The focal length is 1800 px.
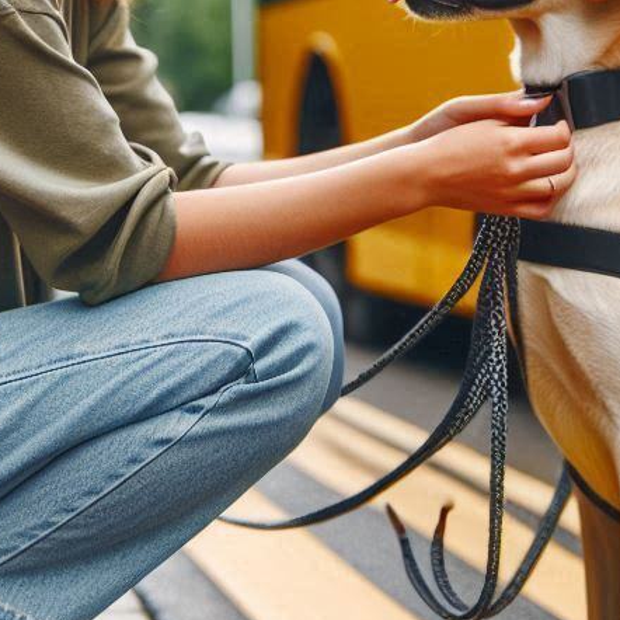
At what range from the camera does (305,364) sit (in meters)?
2.56

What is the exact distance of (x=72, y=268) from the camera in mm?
2471

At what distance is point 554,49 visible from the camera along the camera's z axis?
271 centimetres

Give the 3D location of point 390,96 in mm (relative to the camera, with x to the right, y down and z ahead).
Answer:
(347, -919, 7707)

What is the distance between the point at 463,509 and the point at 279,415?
2447 millimetres

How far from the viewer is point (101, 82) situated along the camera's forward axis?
3.07 metres

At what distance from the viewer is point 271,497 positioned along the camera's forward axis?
5.27 m

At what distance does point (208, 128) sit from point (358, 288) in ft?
58.8

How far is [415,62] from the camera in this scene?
23.9 feet

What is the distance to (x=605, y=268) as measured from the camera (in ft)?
8.23

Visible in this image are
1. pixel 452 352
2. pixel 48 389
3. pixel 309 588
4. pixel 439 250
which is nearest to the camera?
pixel 48 389

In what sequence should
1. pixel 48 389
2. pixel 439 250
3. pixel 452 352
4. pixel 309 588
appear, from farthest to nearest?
pixel 452 352
pixel 439 250
pixel 309 588
pixel 48 389

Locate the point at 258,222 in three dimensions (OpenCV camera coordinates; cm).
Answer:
(-7, -12, 253)

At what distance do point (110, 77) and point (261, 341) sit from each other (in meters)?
0.77

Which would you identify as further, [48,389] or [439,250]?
[439,250]

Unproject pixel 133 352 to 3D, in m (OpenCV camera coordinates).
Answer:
(-0.24, 0.06, 2.47)

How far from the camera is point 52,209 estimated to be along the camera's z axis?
2.37 meters

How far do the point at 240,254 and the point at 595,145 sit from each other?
538mm

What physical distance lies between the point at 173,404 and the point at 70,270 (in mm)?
231

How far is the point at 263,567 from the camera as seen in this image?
4375 mm

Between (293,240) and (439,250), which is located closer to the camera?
(293,240)

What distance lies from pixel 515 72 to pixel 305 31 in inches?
256

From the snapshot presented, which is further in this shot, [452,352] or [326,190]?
[452,352]
